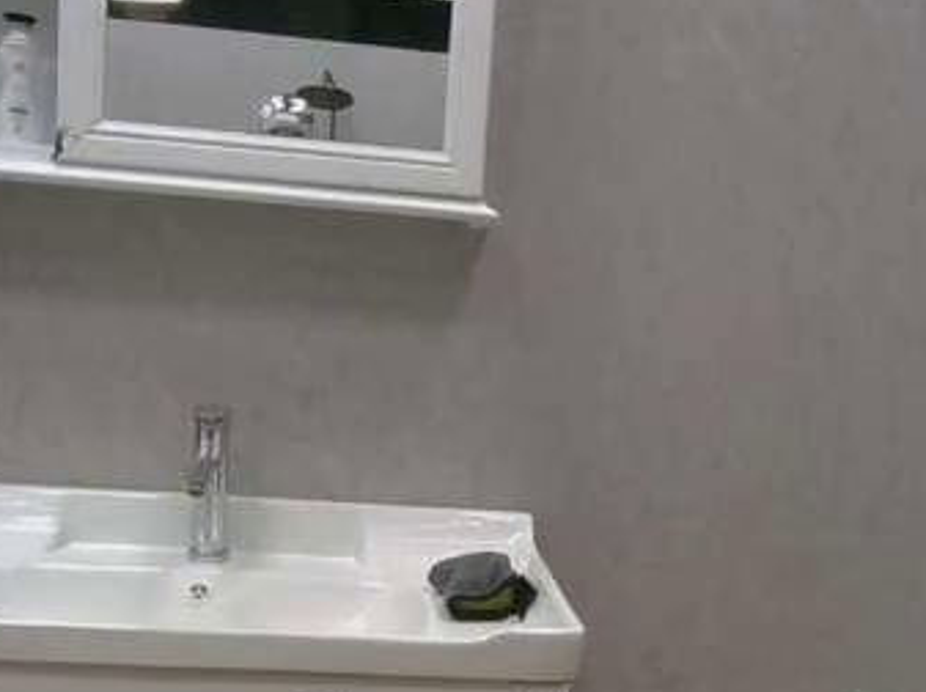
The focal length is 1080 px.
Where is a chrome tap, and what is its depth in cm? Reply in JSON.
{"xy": [207, 481], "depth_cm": 129.4}
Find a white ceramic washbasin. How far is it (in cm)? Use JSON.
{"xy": [17, 572], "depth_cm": 123.2}
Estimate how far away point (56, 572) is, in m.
1.25
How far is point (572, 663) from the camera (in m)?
0.98
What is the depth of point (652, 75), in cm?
138.1
